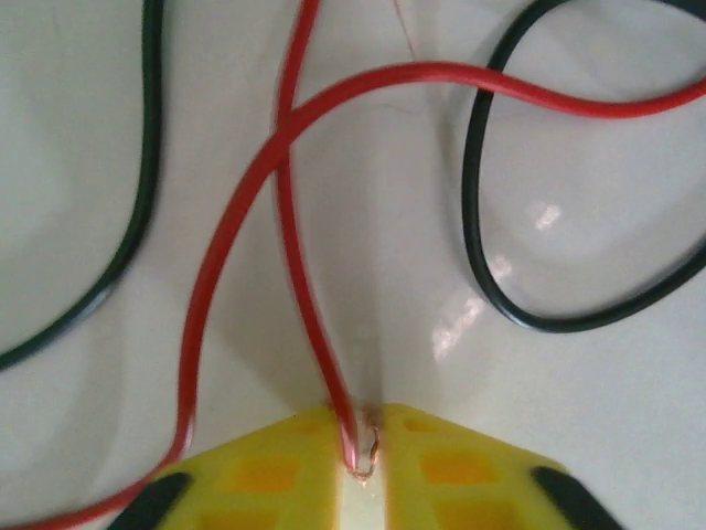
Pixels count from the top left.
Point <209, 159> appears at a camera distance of 0.080 m.
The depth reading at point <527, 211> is 0.090 m.
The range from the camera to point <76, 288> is 0.082 m.
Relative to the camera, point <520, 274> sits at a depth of 0.093 m.
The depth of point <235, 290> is 0.086 m.
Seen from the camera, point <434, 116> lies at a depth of 0.084 m.
